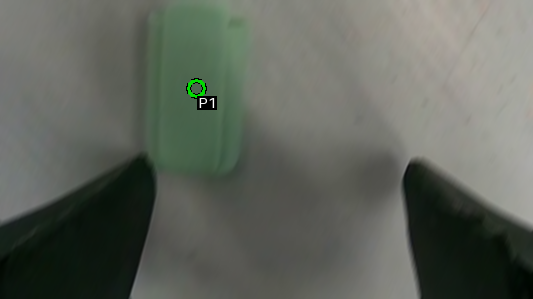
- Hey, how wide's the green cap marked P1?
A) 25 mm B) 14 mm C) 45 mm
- A
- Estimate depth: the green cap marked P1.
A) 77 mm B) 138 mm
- B
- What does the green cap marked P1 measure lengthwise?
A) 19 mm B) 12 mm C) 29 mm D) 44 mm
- D
